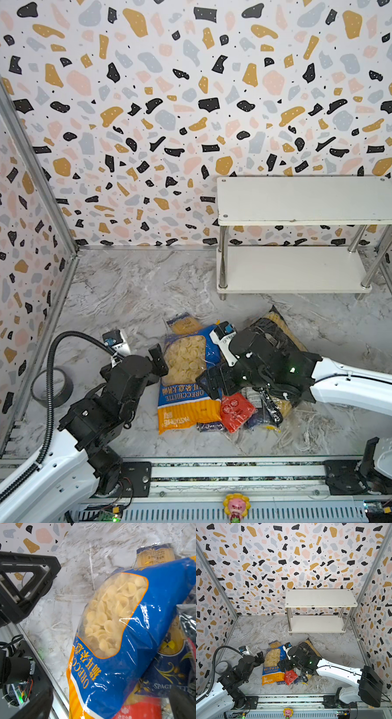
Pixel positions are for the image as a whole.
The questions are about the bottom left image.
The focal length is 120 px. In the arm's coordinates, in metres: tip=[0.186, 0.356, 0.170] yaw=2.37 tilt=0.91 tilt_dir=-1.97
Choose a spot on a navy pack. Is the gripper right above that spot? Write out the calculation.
Navy pack: pixel (169, 671)
Spot straight below the gripper: (131, 685)
Offset right in the picture ≈ 0.045 m
Offset up in the picture ≈ 0.014 m
Picture right, in the arm's axes = (cos(yaw), sin(yaw)) = (cos(2.37), sin(2.37)) = (-0.717, 0.697)
Picture up, in the arm's axes = (-sin(yaw), cos(yaw)) = (-0.697, -0.717)
Move = offset right × picture right + offset up × picture up = 0.045 × (-0.717, 0.697) + 0.014 × (-0.697, -0.717) = (-0.042, 0.021) m
Target = tip + move = (0.186, 0.356) + (-0.042, 0.021) = (0.144, 0.377) m
Length of the move = √((-0.042)² + 0.021²) = 0.047 m
Lined up (within 0.02 m)? 0.047 ≥ 0.02, so no
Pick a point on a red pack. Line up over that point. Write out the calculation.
Red pack: pixel (137, 717)
Spot straight below the gripper: (131, 685)
Offset right in the picture ≈ -0.002 m
Offset up in the picture ≈ -0.040 m
Picture right, in the arm's axes = (cos(yaw), sin(yaw)) = (cos(2.37), sin(2.37)) = (-0.717, 0.697)
Picture up, in the arm's axes = (-sin(yaw), cos(yaw)) = (-0.697, -0.717)
Move = offset right × picture right + offset up × picture up = -0.002 × (-0.717, 0.697) + (-0.040) × (-0.697, -0.717) = (0.029, 0.027) m
Target = tip + move = (0.186, 0.356) + (0.029, 0.027) = (0.215, 0.383) m
Length of the move = √(0.029² + 0.027²) = 0.040 m
Lined up before the move (within 0.02 m)? 0.040 ≥ 0.02, so no
